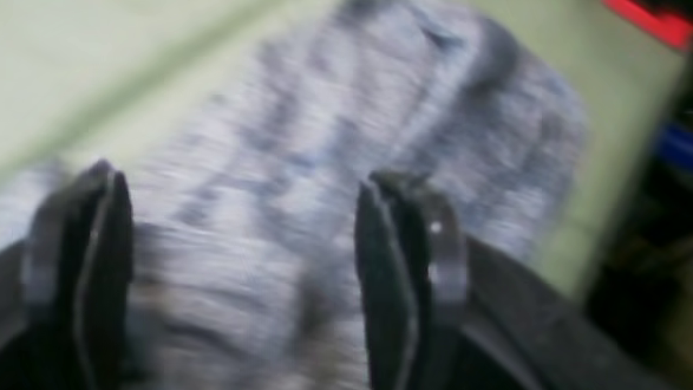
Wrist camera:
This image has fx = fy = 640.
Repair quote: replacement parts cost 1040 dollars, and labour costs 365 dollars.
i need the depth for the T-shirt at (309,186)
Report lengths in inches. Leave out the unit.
9.9
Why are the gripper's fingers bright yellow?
They aren't yellow; the gripper's fingers are black and dark grey.
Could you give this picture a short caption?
A blurry close-up of a gripper reaching over a crumpled, mottled grey-blue cloth on a pale green surface.
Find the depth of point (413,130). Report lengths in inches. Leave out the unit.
11.7
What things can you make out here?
cloth, gripper fingers, pale green surface, red object, blue object
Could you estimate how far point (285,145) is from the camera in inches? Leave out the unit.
10.4
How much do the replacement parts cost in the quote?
The replacement parts cost 1040 dollars.
